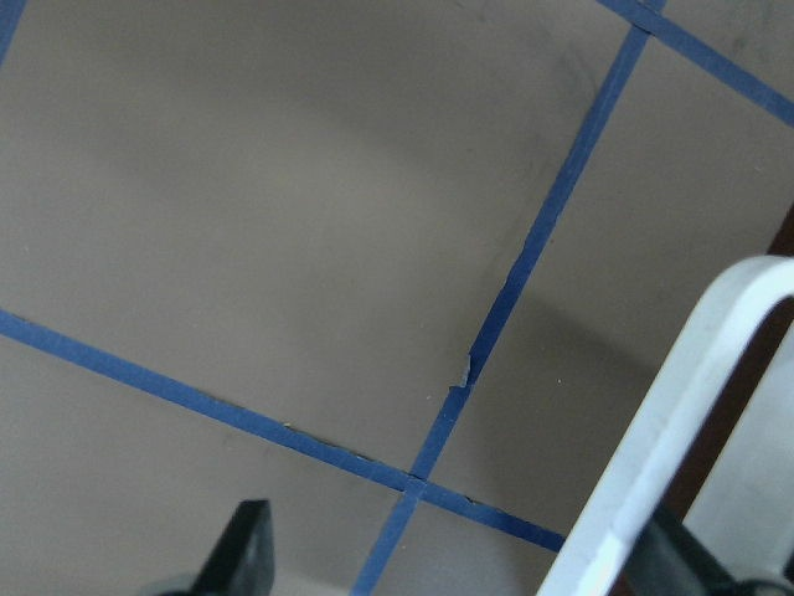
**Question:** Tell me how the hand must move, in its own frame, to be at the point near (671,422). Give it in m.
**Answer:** right by 0.055 m; up by 0.030 m; back by 0.016 m

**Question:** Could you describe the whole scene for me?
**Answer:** A greyish-brown surface is crossed by blue lines that form a grid of large squares. On the right is part of a smooth white object with a rounded corner and a dark reddish-brown strip beside its edge. Blurry dark shapes, probably the tips of a gripper, poke in at the bottom.

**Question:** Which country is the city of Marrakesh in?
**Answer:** Marrakesh is in Morocco.

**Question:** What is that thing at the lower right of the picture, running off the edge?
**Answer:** A smooth white object with a rounded corner

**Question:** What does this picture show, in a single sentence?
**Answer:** It is a close view of a dull grey-brown surface marked with blue lines, with part of a curved white object at the right side.

